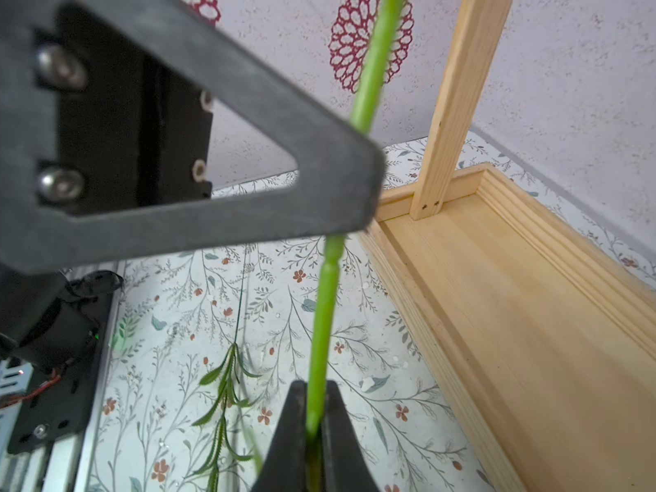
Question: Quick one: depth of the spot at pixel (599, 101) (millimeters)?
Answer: It's roughly 442 mm from the lens.

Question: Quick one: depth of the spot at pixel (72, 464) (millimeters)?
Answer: It's roughly 262 mm from the lens.

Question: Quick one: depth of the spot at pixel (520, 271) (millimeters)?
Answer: It's roughly 386 mm from the lens.

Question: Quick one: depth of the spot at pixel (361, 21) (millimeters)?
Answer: It's roughly 486 mm from the lens.

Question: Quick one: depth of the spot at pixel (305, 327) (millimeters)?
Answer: It's roughly 345 mm from the lens.

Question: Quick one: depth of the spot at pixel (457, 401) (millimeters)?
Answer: It's roughly 274 mm from the lens.

